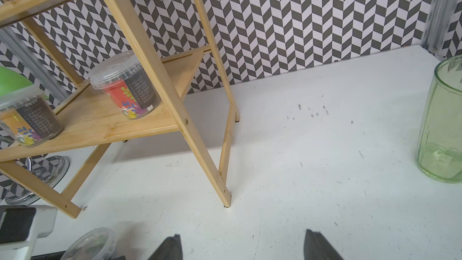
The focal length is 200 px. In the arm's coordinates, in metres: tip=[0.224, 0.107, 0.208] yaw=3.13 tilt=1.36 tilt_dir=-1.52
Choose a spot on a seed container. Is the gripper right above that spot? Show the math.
Seed container: pixel (87, 245)
Spot straight below the gripper: below the picture
Gap right in the picture: about -0.251 m
Gap up in the picture: about 0.079 m
Picture right, in the arm's axes = (cos(yaw), sin(yaw)) = (cos(3.13), sin(3.13)) = (-1.000, 0.012)
Picture up, in the arm's axes = (-sin(yaw), cos(yaw)) = (-0.012, -1.000)
Move = gap right * picture right + gap up * picture up = -0.251 * (-1.000, 0.012) + 0.079 * (-0.012, -1.000) = (0.250, -0.082) m
New position = tip + move = (0.224, 0.107) + (0.250, -0.082) = (0.474, 0.025) m
Length of the move = sqrt(0.250^2 + (-0.082)^2) = 0.263 m
Lined up (within 0.02 m)? 0.263 >= 0.02, so no
